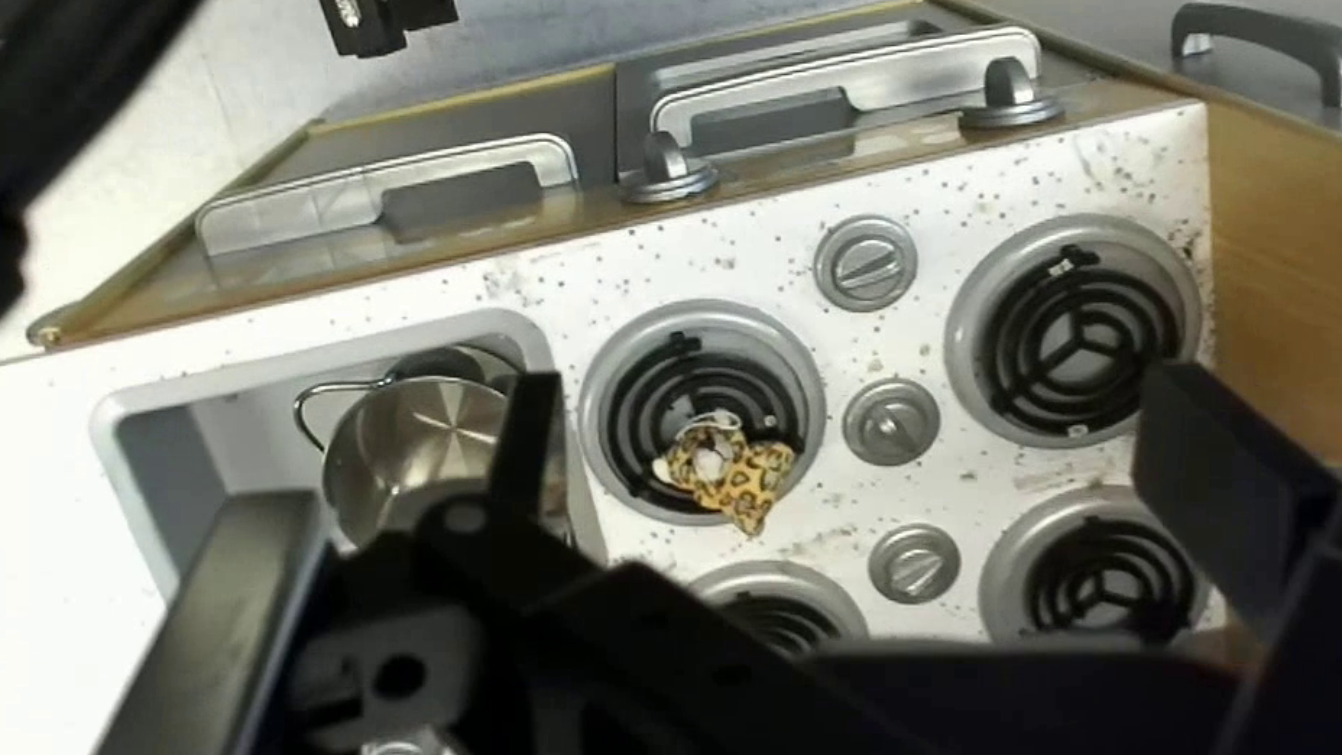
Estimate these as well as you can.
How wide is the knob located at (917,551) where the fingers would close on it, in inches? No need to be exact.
2
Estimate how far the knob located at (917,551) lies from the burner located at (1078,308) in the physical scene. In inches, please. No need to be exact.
6
